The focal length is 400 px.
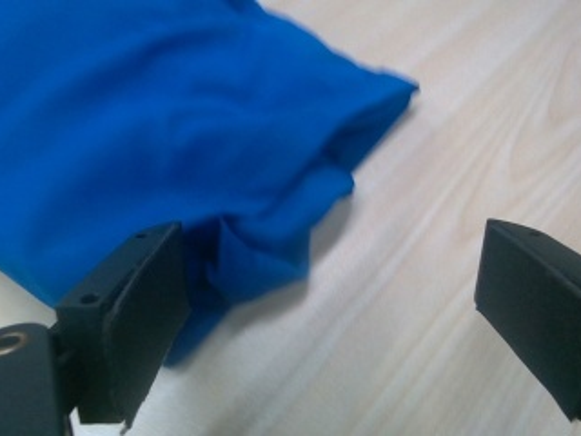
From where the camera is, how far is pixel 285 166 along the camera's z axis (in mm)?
135

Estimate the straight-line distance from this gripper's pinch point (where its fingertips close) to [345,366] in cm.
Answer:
4.0

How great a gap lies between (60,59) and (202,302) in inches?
4.67

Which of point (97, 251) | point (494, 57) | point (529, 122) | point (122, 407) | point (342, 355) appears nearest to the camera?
point (122, 407)

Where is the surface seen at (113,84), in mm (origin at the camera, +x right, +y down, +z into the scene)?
(-70, -53, 156)

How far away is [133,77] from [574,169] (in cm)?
18.9

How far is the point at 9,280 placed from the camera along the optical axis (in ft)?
0.434

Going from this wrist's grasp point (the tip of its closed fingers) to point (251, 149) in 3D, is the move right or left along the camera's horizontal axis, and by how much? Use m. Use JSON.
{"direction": "left", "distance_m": 0.024}

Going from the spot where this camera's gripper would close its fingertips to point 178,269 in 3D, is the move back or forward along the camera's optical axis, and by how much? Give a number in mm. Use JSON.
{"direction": "back", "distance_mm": 25}

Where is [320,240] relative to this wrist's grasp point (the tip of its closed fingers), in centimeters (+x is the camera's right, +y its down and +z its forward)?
(0.0, 0.1, 3.1)

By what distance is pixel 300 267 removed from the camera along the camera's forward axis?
130 millimetres

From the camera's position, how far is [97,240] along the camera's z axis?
10.0 cm

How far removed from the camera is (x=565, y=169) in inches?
6.56

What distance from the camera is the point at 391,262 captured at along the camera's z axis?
5.54 inches

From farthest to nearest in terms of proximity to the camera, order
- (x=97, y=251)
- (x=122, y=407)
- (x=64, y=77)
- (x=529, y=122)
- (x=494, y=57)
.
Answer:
(x=494, y=57) > (x=529, y=122) > (x=64, y=77) > (x=97, y=251) > (x=122, y=407)

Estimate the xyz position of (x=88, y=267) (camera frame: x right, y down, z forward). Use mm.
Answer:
(-49, 12, 96)

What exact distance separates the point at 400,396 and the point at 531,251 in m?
0.064

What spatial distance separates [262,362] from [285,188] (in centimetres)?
5.7

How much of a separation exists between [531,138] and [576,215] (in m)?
0.040

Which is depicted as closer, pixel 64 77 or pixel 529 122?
pixel 64 77

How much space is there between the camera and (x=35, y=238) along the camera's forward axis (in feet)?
0.339

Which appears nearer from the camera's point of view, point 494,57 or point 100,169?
point 100,169

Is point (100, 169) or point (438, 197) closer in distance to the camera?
point (100, 169)

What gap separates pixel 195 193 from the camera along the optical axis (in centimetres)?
13.0

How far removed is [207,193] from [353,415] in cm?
8.2

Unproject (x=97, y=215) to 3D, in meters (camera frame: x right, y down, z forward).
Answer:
(-0.058, -0.001, 0.118)

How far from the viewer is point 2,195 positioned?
11.3 cm
